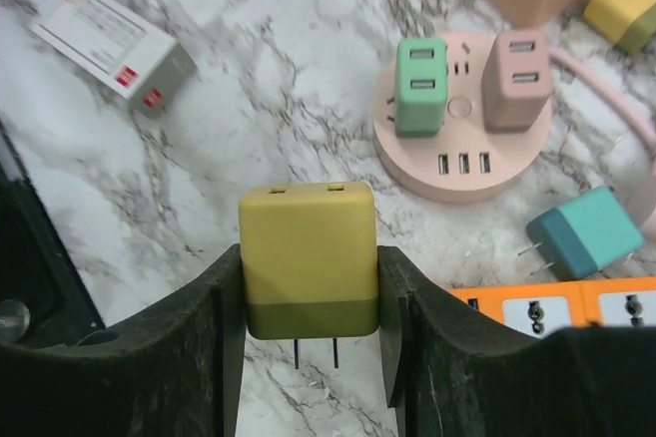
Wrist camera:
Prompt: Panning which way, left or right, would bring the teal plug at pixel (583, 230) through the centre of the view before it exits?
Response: Right.

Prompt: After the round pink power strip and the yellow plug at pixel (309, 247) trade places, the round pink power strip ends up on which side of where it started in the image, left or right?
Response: Left.

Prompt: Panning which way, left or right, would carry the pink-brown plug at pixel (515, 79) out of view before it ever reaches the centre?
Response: Left.

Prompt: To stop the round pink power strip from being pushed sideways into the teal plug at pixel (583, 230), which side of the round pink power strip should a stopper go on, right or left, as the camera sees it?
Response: Right.

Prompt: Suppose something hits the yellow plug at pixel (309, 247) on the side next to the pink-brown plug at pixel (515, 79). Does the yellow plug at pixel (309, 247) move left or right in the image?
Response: Left.

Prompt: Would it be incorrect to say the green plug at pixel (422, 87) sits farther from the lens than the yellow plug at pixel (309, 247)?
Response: No.

